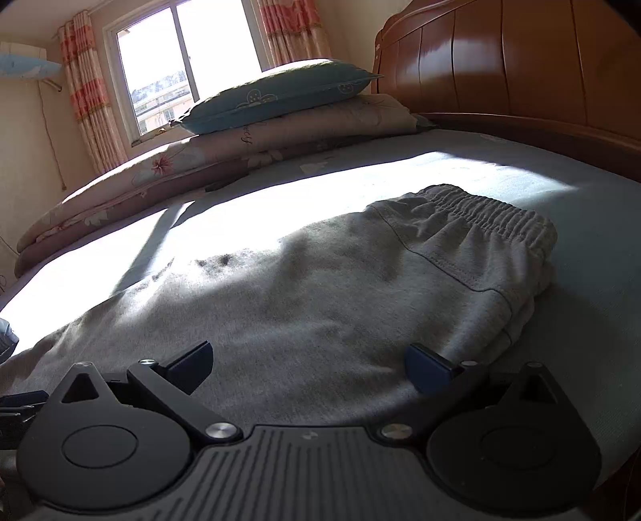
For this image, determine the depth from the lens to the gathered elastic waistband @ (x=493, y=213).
Maybe 18.9 cm.
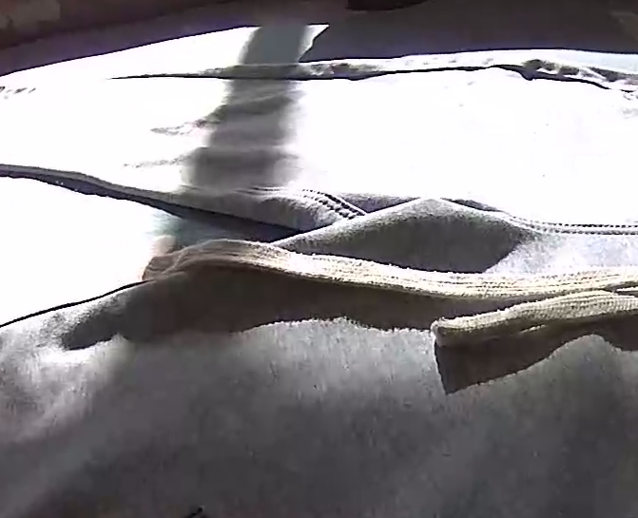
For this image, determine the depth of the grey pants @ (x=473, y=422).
Maybe 20.7 cm.
